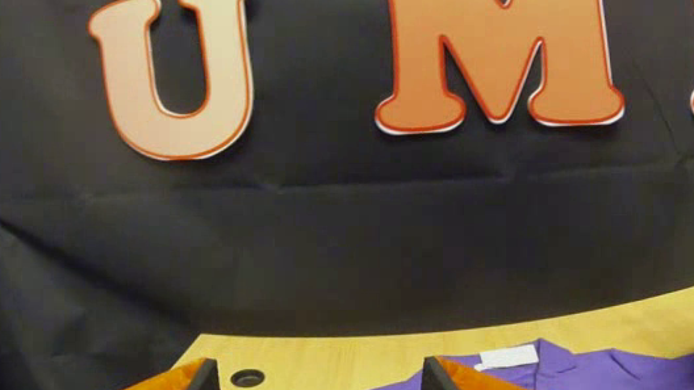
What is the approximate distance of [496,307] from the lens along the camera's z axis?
70.5 centimetres

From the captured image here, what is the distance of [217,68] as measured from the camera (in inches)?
23.39

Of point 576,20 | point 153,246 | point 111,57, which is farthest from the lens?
point 153,246

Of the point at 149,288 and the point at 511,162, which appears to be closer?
the point at 511,162

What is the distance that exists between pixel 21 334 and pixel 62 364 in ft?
0.40

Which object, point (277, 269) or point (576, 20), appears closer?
point (576, 20)

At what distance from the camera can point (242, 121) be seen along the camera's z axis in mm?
615

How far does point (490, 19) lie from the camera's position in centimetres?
51.8

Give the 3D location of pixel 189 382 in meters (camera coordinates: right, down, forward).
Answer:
(-0.054, 0.076, 0.127)

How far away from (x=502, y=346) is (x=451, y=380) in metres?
0.61

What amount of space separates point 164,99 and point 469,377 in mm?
653

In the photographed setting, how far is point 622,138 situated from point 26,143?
108.7 centimetres

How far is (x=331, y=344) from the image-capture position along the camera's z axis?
0.73 metres

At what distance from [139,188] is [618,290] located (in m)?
0.93

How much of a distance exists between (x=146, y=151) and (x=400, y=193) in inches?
16.94

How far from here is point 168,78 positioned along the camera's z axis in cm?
61.8

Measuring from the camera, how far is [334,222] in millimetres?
658

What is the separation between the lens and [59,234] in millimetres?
717

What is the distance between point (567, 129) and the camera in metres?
0.56

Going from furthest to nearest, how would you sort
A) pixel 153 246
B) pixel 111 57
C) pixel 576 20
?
pixel 153 246
pixel 111 57
pixel 576 20

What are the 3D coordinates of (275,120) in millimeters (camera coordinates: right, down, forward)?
(-106, -127, 609)

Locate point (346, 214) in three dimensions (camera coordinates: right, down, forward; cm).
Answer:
(-0.1, 3.5, 65.0)

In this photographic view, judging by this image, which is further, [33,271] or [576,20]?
[33,271]
